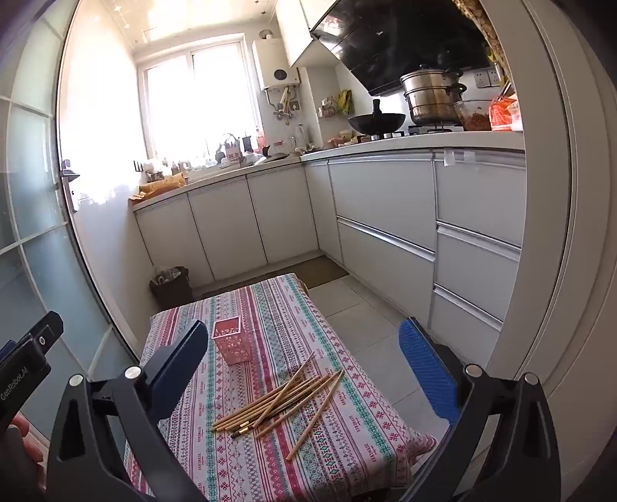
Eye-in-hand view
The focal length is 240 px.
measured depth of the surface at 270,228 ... 63.9 inches
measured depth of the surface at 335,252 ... 59.6 inches
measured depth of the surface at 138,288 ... 42.8 inches
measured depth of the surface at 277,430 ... 14.4 inches
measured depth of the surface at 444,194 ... 22.7 inches
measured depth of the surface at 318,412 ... 15.4 inches
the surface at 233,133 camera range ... 74.0 inches
